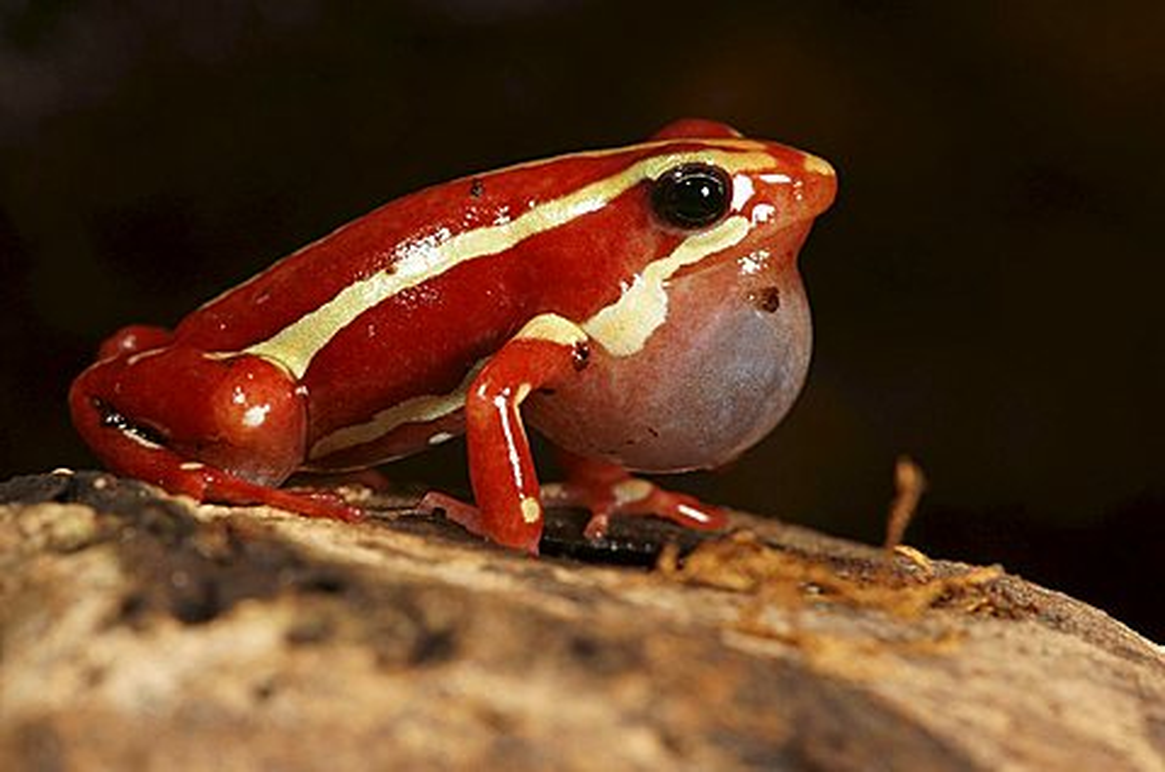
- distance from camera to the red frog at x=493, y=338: 7 centimetres
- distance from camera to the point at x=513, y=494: 7 centimetres
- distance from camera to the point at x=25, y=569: 5 centimetres
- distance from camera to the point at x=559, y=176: 7 centimetres
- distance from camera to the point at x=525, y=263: 7 centimetres
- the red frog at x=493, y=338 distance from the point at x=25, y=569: 2 centimetres
